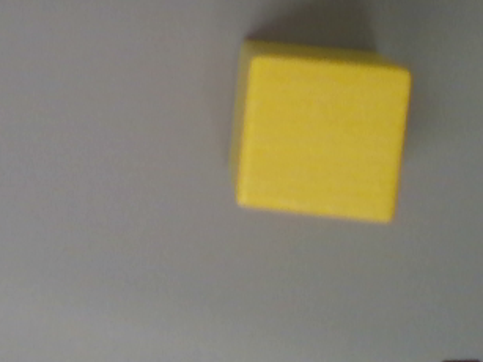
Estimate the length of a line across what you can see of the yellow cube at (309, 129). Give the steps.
True size ≈ 4.7 cm
Opposite edges: (235, 122), (404, 140)
Apparent size = sqrt((404 - 235)^2 + (140 - 122)^2) = 170 px
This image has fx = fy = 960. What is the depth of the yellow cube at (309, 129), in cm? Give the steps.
Depth = focal length * true size / apparent size = 960 * 4.7 / 170 = 26.5 cm
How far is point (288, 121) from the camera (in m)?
0.268
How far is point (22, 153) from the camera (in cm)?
31.5
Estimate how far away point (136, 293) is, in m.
0.319
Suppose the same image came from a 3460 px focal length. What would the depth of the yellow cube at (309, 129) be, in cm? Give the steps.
Depth = focal length * true size / apparent size = 3460 * 4.7 / 170 = 95.7 cm
